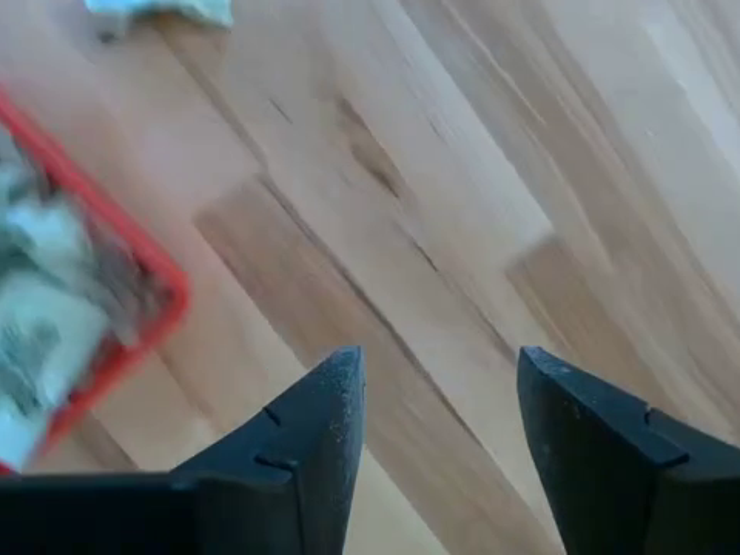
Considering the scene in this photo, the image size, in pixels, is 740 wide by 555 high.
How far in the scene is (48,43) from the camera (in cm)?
22.1

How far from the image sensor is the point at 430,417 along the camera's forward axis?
0.234 metres

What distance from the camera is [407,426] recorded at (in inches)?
9.21

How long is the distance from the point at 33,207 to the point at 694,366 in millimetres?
289

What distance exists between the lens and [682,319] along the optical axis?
23.4cm

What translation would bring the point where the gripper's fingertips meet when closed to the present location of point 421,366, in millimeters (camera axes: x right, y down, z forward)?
(7, 22, 124)

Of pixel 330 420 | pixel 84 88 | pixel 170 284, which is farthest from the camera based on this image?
pixel 84 88

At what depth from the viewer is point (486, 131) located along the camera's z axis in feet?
0.746

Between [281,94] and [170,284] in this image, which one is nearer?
[170,284]

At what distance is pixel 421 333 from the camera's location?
0.760ft

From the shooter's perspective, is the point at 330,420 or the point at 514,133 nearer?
the point at 330,420

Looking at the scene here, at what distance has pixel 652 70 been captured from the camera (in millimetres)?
227

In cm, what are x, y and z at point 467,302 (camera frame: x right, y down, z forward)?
(4.6, 1.2, 23.1)

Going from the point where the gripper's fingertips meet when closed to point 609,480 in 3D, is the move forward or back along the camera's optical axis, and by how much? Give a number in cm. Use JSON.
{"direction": "back", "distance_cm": 4.1}

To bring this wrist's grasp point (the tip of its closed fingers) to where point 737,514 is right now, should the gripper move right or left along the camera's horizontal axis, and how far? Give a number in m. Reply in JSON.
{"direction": "right", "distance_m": 0.017}

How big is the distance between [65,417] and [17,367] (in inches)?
0.89

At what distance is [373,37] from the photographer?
0.735 ft

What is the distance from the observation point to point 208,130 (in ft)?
0.737

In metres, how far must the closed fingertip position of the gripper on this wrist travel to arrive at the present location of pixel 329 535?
0.044

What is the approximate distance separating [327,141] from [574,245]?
0.124m

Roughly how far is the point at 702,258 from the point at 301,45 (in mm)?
214

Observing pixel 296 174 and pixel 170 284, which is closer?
pixel 170 284

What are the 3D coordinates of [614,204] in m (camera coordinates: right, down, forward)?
(0.116, -0.035, 0.230)

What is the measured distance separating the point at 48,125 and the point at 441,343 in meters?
0.198

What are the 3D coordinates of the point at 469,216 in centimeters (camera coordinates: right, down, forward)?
(4.6, -2.8, 22.9)

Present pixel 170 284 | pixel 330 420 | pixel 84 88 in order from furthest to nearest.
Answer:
pixel 84 88
pixel 170 284
pixel 330 420

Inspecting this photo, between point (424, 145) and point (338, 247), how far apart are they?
61 millimetres
